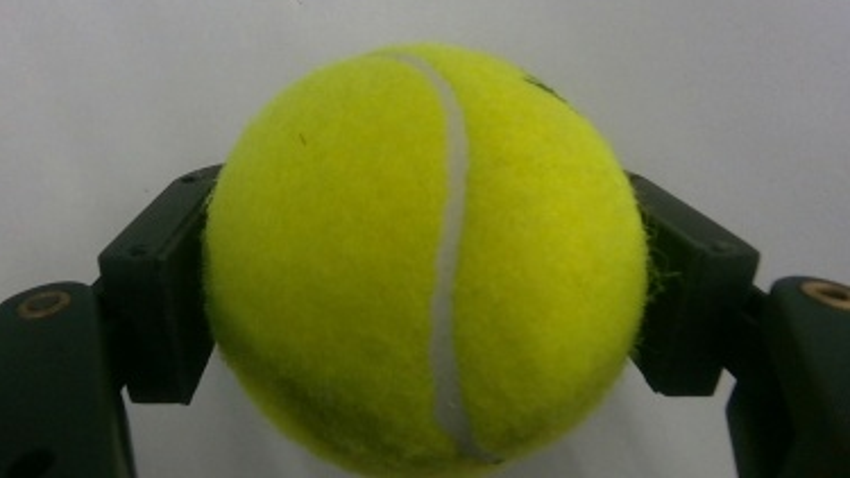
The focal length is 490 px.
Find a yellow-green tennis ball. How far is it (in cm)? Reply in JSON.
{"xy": [427, 248], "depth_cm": 5.8}
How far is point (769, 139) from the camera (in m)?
0.116
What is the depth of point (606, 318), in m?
0.064
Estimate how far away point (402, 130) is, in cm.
6.2
